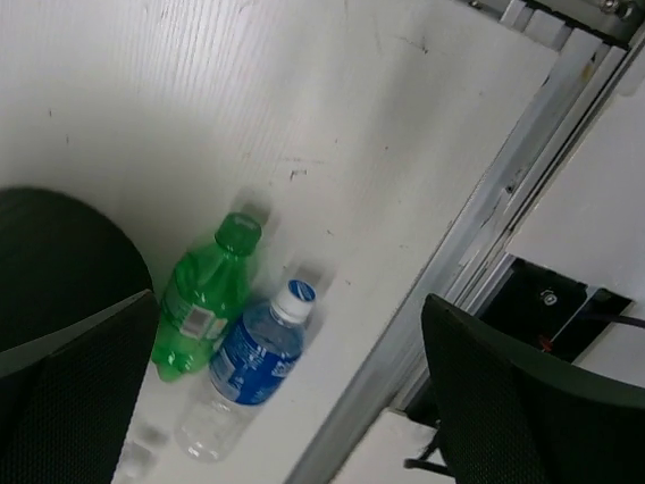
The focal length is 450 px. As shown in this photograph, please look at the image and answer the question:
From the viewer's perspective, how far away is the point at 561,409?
0.222 ft

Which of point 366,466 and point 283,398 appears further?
point 366,466

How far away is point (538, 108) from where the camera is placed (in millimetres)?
314

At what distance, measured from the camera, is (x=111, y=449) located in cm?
11.4

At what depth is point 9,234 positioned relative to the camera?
282 millimetres

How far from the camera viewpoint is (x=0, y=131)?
0.330 m

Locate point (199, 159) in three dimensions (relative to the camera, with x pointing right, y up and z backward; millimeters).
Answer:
(-94, 63, -338)

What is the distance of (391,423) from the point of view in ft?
1.528

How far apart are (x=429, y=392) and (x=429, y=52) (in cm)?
30.7

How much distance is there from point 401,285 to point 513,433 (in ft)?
1.002

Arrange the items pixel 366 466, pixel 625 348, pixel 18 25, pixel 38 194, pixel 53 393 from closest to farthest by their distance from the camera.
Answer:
pixel 53 393
pixel 18 25
pixel 38 194
pixel 625 348
pixel 366 466

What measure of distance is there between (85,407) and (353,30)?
0.893ft

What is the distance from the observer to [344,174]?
0.340 m

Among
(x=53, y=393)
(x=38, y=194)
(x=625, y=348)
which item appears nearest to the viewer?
(x=53, y=393)

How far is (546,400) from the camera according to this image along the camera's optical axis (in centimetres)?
7.2

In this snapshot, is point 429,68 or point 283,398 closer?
point 429,68

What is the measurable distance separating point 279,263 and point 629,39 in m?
0.294

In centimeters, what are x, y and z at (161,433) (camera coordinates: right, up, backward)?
(-18.4, -21.8, -49.4)

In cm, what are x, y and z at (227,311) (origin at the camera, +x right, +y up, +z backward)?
(-7.3, -5.4, -34.0)

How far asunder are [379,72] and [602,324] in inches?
11.54

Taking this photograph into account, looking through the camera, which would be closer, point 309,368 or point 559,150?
point 559,150

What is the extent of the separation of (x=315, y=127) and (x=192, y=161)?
9.8cm

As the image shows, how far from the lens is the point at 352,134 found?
0.325 meters
